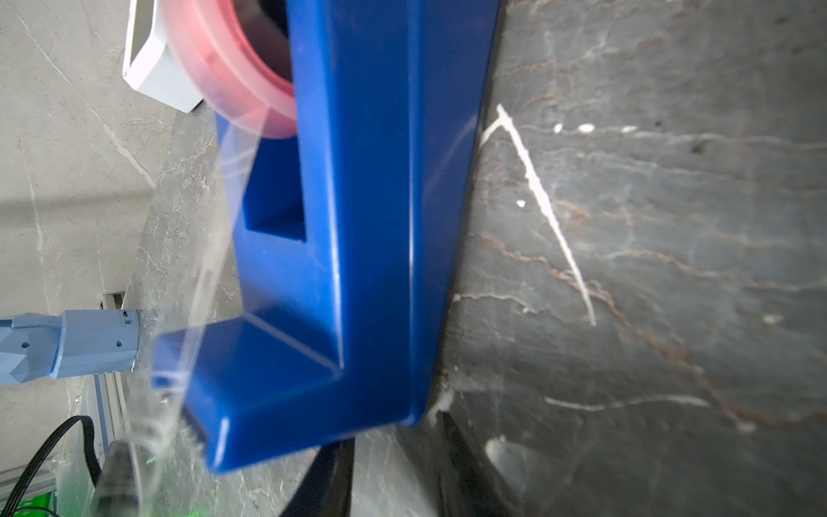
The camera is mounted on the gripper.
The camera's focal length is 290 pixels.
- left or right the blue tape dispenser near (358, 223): left
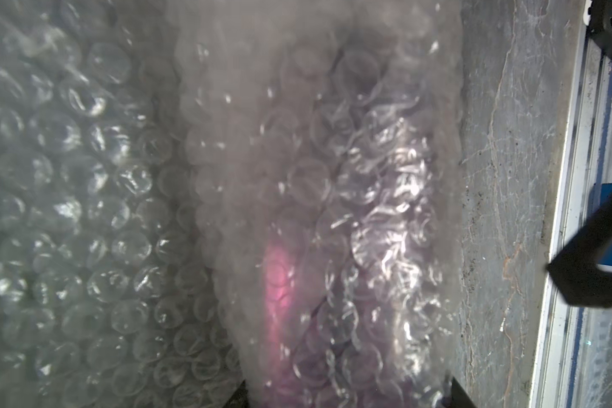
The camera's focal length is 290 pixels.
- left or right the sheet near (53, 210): left
